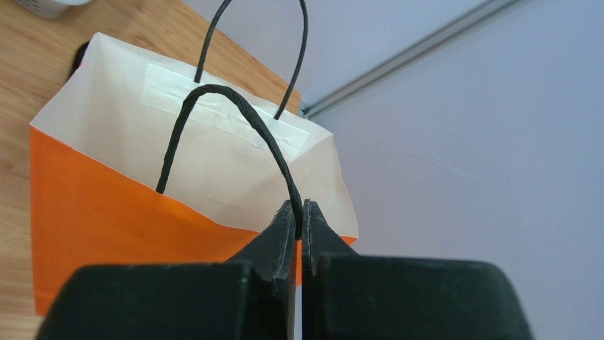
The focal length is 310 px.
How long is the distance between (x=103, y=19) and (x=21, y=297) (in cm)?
43.4

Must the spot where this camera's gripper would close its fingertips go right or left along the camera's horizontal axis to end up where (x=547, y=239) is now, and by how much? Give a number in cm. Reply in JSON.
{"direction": "right", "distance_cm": 28.2}

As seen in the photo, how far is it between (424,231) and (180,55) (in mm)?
546

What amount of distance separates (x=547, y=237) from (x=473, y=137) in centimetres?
17.6

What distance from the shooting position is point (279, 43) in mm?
688

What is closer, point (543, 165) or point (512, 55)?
point (543, 165)

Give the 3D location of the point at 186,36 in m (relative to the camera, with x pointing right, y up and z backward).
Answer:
(-0.228, 0.269, -0.616)

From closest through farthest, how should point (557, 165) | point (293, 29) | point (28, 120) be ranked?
point (557, 165)
point (28, 120)
point (293, 29)

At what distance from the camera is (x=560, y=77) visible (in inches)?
15.98

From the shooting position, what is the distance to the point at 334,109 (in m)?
0.783

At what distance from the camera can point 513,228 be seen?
0.370 m

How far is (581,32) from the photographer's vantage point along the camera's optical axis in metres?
0.412

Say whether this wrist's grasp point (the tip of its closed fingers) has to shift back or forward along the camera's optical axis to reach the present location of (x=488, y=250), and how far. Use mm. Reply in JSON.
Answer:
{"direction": "forward", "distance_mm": 231}

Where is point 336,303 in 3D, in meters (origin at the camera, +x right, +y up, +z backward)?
(0.004, -0.014, -0.032)

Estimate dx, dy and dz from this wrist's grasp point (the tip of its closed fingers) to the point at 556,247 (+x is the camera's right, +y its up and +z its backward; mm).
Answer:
(285, -69, -182)

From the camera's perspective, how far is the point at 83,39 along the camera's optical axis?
1.581 ft

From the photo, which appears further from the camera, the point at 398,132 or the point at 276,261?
the point at 398,132

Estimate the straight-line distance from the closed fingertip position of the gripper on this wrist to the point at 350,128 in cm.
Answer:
57.4

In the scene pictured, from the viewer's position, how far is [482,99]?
0.479m

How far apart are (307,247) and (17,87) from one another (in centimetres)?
52.0

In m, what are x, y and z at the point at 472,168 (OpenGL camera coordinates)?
(0.255, 0.001, -0.443)

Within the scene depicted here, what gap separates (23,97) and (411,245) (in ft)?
1.935

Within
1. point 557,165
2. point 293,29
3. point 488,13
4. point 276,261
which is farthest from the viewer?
point 293,29

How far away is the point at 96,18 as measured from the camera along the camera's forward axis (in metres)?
0.504

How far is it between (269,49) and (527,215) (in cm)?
58.7

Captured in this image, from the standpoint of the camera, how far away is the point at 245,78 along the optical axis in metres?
0.693
